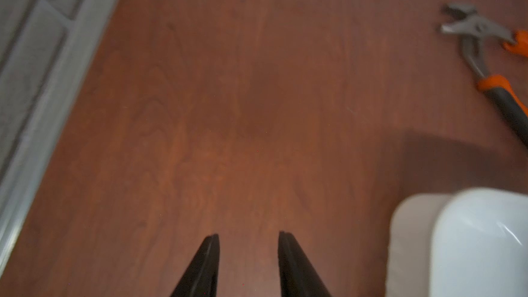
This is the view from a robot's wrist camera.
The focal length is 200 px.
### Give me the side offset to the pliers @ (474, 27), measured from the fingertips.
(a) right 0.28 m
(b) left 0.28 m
a

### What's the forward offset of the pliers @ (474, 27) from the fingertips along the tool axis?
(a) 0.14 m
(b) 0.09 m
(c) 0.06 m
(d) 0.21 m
d

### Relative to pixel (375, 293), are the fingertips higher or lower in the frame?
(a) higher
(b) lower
a

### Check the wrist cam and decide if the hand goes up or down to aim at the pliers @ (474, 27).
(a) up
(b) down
a

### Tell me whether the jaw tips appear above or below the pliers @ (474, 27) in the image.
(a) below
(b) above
a

